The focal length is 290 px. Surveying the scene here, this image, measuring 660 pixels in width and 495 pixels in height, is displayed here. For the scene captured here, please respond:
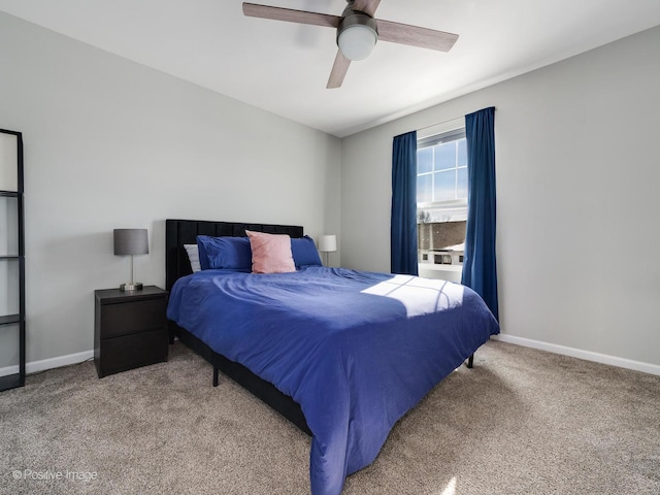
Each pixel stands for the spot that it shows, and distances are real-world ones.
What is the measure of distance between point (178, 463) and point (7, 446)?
35.3 inches

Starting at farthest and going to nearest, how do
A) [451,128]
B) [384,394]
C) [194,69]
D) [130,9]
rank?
1. [451,128]
2. [194,69]
3. [130,9]
4. [384,394]

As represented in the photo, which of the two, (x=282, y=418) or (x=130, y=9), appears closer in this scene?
(x=282, y=418)

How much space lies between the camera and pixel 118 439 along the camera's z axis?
1478mm

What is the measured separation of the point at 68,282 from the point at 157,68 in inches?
86.0

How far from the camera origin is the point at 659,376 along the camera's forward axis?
224 centimetres

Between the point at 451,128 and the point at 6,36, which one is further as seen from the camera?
the point at 451,128

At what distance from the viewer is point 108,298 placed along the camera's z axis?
2154 mm

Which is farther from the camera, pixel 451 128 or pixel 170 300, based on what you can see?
pixel 451 128

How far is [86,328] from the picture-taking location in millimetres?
2520

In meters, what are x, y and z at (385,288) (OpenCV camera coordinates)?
(0.40, 0.29, 2.08)

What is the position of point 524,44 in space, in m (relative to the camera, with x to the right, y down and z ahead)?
(1.70, -1.77, 2.52)

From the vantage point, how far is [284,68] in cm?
288

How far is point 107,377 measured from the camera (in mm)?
2156

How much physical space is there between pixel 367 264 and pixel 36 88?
3910 mm

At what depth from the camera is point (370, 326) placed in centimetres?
132

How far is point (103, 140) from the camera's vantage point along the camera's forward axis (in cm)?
260

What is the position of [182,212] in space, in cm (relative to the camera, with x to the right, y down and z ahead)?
(-159, -37, 310)

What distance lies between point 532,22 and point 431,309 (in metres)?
2.41

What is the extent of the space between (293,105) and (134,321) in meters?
2.97

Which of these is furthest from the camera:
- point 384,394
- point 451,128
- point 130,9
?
point 451,128

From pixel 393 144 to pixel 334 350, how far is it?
11.6 feet

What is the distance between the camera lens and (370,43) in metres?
1.92
